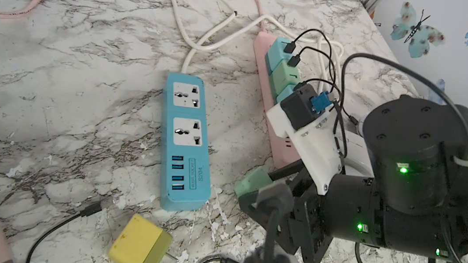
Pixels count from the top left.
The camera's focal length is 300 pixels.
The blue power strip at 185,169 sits 13 in from the camera.
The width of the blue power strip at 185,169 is 2 in.
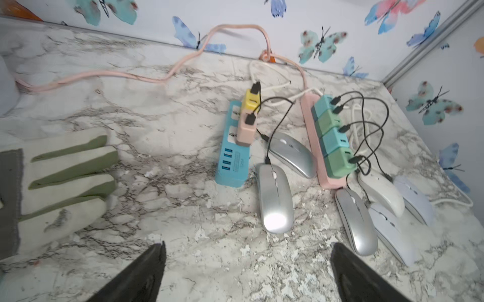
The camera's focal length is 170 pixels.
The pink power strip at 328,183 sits 13 in from the camera.
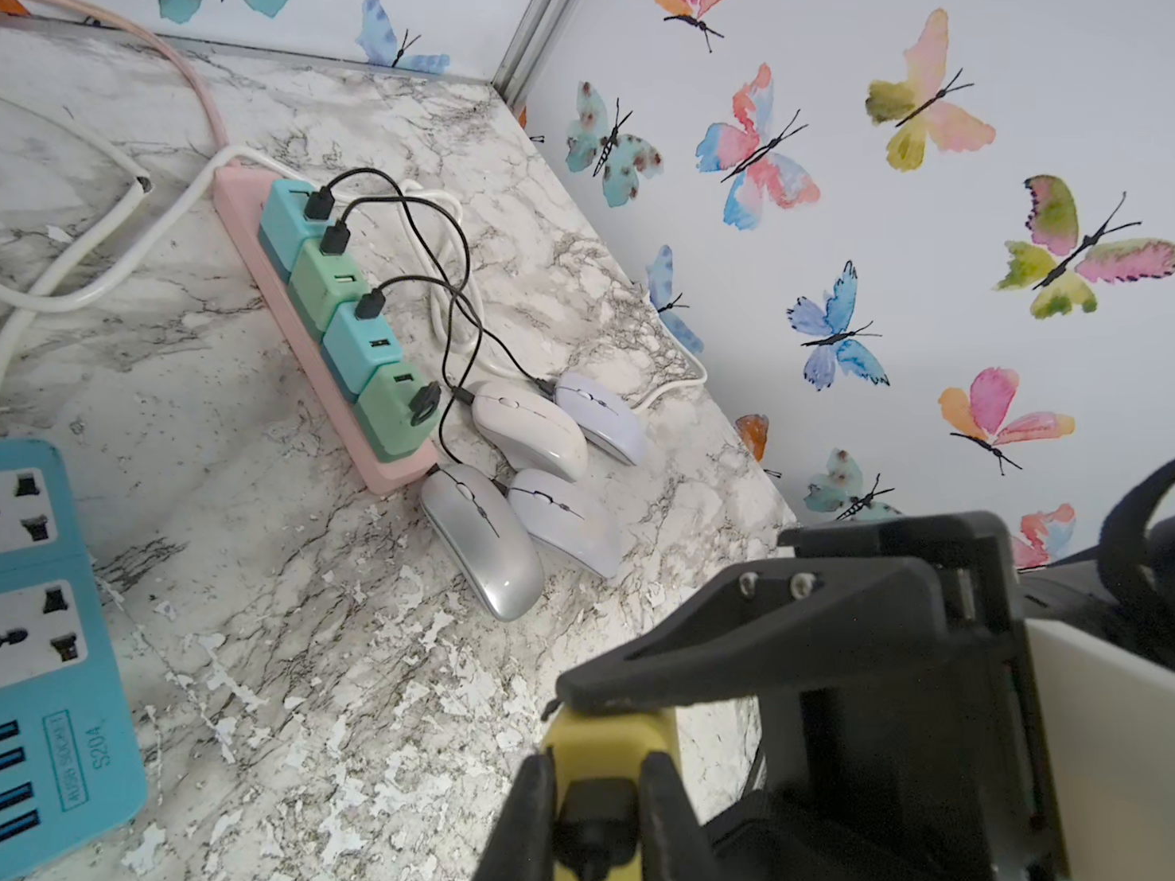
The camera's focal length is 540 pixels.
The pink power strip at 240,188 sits 14 in from the camera.
